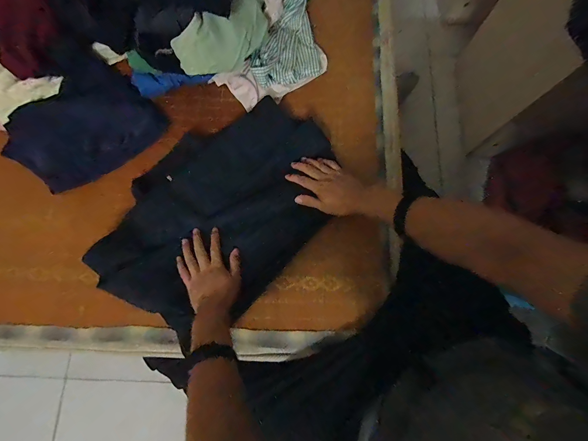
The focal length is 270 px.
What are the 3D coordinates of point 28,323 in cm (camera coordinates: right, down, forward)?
(-55.5, 21.6, 57.3)

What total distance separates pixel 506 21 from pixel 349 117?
0.756 meters

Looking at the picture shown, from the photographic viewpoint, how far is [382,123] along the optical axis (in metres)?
0.692

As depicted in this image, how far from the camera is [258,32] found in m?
0.586

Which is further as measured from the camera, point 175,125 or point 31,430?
point 31,430

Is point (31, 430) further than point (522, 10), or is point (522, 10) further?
point (31, 430)

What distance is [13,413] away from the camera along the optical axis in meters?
0.977

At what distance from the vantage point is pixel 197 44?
51.3 centimetres

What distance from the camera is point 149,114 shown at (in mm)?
709

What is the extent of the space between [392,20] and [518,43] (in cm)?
48.0

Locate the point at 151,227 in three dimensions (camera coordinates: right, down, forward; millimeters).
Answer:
(-311, 15, 601)

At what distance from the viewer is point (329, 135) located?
2.183 ft

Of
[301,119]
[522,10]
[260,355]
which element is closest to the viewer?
[260,355]

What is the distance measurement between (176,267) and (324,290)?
1.041ft

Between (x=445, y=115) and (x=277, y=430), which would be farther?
(x=445, y=115)

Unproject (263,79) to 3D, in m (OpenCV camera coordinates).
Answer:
(-0.073, -0.340, 0.662)

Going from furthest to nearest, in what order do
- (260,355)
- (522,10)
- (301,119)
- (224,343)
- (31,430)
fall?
(31,430) → (522,10) → (301,119) → (260,355) → (224,343)

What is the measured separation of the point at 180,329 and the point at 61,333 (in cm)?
26.4

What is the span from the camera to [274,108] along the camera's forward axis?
668 mm

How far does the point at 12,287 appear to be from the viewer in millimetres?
583

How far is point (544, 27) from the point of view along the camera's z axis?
81.7cm

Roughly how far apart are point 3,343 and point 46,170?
0.378m

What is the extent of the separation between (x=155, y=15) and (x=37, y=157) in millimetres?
426
